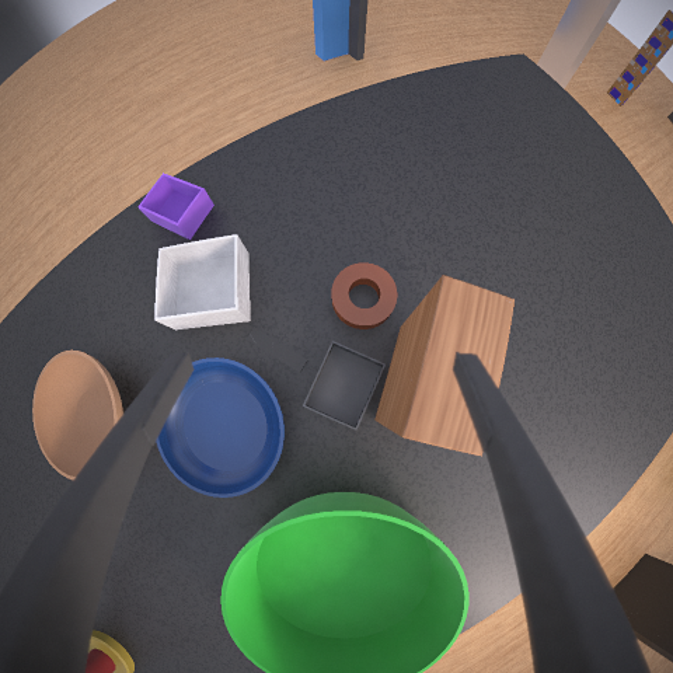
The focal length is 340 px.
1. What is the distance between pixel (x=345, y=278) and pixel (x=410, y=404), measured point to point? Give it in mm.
184 mm
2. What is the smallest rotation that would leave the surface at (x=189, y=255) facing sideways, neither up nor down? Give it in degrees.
1 degree
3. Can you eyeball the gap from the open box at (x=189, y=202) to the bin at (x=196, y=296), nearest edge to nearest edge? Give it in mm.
30 mm
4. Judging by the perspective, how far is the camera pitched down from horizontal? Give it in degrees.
80 degrees
